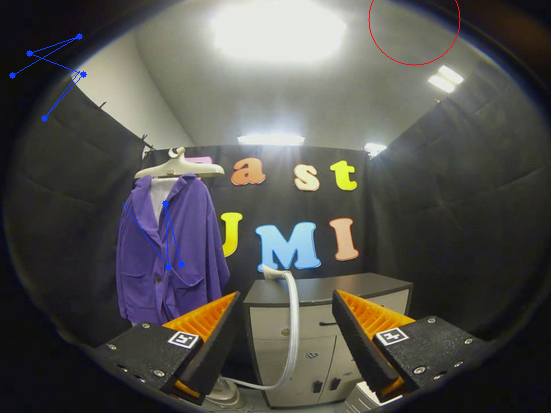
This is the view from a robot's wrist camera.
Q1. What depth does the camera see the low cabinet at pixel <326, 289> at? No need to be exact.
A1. Approximately 53 cm

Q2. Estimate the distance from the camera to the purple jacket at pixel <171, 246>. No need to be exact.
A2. Approximately 48 cm

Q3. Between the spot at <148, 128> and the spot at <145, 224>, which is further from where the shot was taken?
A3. The spot at <148, 128>

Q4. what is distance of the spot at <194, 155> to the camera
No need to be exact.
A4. Approximately 128 cm

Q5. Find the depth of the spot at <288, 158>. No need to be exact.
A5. Approximately 130 cm

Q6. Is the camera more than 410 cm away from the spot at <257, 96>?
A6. No

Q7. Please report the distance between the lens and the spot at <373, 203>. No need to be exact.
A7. Approximately 111 cm

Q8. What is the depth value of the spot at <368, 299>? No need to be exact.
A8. Approximately 41 cm

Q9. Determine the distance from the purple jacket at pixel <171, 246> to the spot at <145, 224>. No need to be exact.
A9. Approximately 12 cm

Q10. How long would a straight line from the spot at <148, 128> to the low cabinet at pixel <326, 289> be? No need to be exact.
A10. Approximately 244 cm

